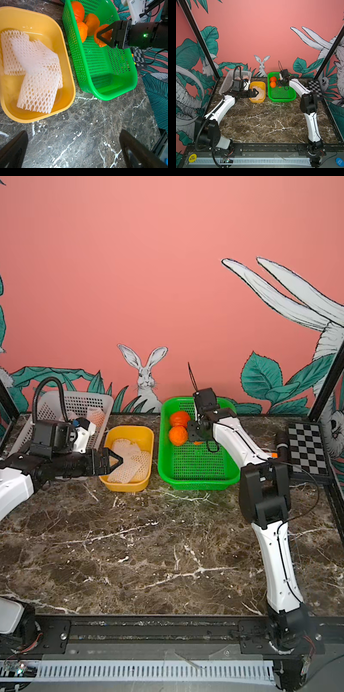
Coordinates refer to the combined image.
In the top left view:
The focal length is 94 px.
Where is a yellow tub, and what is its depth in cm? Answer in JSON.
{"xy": [33, 18], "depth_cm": 25.3}
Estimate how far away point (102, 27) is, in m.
0.309
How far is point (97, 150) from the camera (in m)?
0.324
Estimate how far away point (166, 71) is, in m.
0.566
